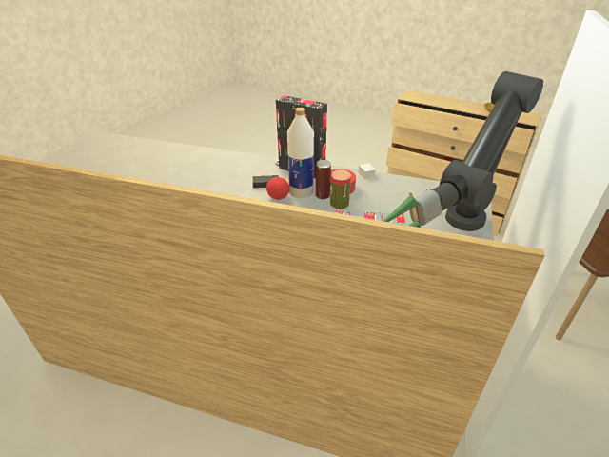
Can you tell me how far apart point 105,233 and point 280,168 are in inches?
27.47

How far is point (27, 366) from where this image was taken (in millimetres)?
1915

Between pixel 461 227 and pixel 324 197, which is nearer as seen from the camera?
pixel 461 227

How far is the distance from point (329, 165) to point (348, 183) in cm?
9.4

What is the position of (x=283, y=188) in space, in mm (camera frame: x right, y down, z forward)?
(-74, -136, 1417)

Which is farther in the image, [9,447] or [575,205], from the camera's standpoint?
[9,447]

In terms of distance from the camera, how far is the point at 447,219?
1340 mm

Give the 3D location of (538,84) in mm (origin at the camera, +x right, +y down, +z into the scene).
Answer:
(639, -394, 1124)

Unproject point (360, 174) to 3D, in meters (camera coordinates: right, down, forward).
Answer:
(0.217, -0.209, 1.599)

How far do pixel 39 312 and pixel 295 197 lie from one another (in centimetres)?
114.1

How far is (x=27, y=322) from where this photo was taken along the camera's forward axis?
1741 mm

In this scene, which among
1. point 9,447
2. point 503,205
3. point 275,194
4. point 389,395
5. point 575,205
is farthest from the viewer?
point 503,205

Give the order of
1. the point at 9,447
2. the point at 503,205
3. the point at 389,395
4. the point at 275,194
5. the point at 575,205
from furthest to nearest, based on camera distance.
1. the point at 503,205
2. the point at 9,447
3. the point at 275,194
4. the point at 389,395
5. the point at 575,205

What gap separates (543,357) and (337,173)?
4.608 feet

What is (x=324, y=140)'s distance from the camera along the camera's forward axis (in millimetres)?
1508

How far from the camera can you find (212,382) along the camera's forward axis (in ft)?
5.078

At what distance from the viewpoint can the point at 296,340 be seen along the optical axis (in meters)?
1.232

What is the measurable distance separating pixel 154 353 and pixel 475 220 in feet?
4.072

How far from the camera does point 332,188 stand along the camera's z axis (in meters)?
1.376

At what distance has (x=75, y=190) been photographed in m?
1.140

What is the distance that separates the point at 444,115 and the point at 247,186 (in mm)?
1437

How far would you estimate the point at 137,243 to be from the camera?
119.3 centimetres

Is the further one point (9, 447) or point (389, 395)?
point (9, 447)
